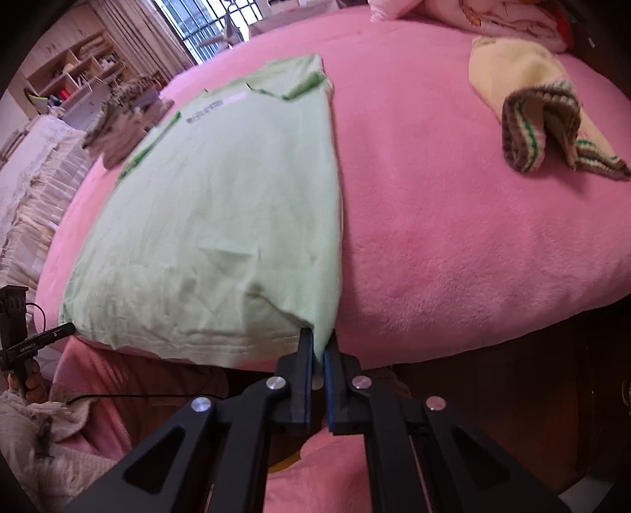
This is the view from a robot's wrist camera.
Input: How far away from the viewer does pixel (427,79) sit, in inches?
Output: Somewhere near 7.7 inches.
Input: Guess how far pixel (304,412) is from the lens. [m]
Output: Its depth is about 0.068 meters.
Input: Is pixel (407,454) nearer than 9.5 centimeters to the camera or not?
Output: yes
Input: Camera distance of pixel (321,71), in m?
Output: That's 0.265 meters.
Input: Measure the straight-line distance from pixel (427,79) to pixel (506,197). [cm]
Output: About 20.3 centimeters, straight-line.
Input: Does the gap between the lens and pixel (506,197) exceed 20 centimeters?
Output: no
